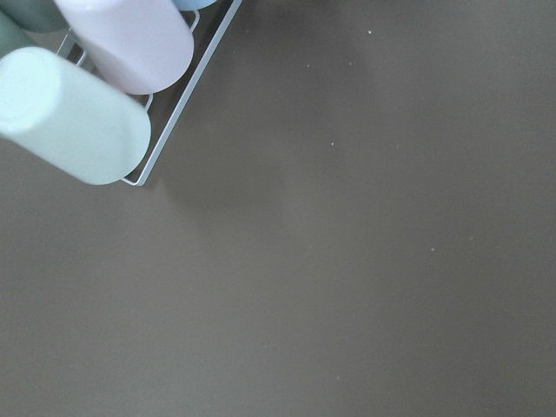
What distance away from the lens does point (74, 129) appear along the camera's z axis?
247mm

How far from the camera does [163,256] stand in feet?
1.275

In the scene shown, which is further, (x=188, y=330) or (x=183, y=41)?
(x=188, y=330)

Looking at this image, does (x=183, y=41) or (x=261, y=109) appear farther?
(x=261, y=109)

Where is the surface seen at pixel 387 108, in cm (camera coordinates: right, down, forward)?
(10.0, -9.5, 37.4)

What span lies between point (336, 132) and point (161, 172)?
0.171 metres

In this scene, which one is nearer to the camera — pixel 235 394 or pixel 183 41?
pixel 183 41

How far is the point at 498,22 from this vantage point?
0.367 m

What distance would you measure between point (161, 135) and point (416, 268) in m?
0.270

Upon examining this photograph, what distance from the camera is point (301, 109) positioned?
37.9 cm

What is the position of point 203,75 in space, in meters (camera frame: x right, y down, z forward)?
(-0.071, -0.129, 0.385)

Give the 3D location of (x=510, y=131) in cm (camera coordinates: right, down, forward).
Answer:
(21.1, -7.2, 36.6)

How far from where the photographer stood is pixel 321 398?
38.0 centimetres

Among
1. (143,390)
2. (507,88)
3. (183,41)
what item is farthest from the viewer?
(143,390)

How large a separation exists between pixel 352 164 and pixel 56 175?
0.942 ft

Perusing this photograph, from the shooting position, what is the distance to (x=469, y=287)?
370 mm

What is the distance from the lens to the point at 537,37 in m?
0.364

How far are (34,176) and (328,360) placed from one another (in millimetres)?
337

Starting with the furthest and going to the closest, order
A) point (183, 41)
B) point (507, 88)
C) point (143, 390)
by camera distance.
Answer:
point (143, 390)
point (507, 88)
point (183, 41)

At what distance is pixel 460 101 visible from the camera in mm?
369

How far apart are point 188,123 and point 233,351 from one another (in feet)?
0.726

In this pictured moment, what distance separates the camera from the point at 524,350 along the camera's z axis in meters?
0.367

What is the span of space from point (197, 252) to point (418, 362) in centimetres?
23.0
